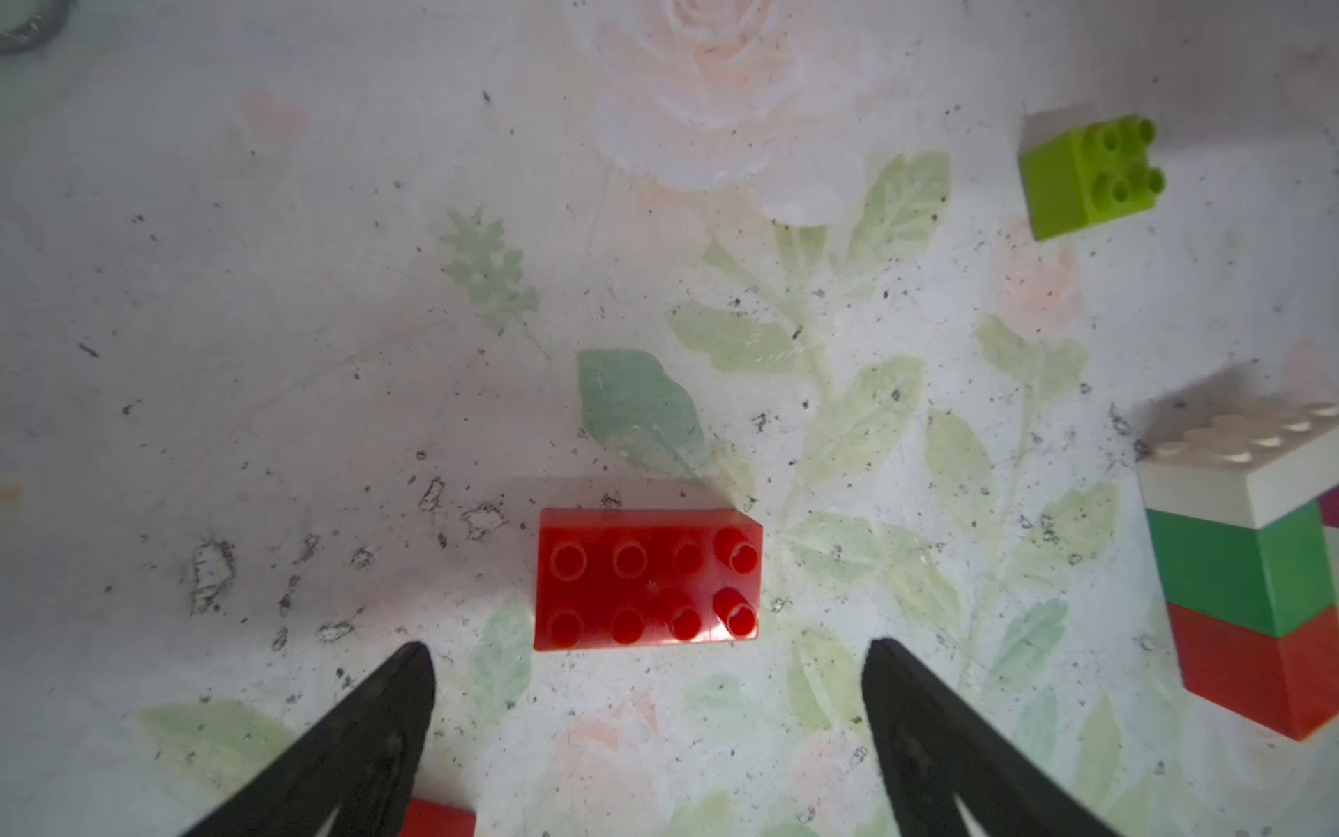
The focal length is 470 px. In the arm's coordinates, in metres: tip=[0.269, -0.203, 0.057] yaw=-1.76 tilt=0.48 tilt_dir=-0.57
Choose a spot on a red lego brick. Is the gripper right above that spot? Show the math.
Red lego brick: pixel (644, 577)
Spot straight below the gripper: (633, 600)
Gap right in the image ≈ 0.003 m
Gap up in the image ≈ 0.005 m
Image right, in the arm's axes = (cos(yaw), sin(yaw)) = (cos(-1.76), sin(-1.76)) = (-0.188, -0.982)
Image up, in the arm's axes = (-sin(yaw), cos(yaw)) = (0.982, -0.188)
Move = gap right × image right + gap up × image up = 0.003 × (-0.188, -0.982) + 0.005 × (0.982, -0.188) = (0.004, -0.004) m
New position = tip + move = (0.269, -0.203) + (0.004, -0.004) = (0.273, -0.207) m
Length of the move = √(0.004² + (-0.004)²) = 0.006 m
Lined up (within 0.02 m)? 0.006 < 0.02, so yes
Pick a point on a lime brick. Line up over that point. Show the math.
Lime brick: pixel (1090, 181)
Spot straight below the gripper: (633, 600)
Gap right in the image ≈ 0.161 m
Gap up in the image ≈ 0.119 m
Image right, in the arm's axes = (cos(yaw), sin(yaw)) = (cos(-1.76), sin(-1.76)) = (-0.188, -0.982)
Image up, in the arm's axes = (-sin(yaw), cos(yaw)) = (0.982, -0.188)
Move = gap right × image right + gap up × image up = 0.161 × (-0.188, -0.982) + 0.119 × (0.982, -0.188) = (0.087, -0.180) m
New position = tip + move = (0.269, -0.203) + (0.087, -0.180) = (0.356, -0.383) m
Length of the move = √(0.087² + (-0.180)²) = 0.200 m
Already lined up (within 0.02 m)? 0.200 ≥ 0.02, so no
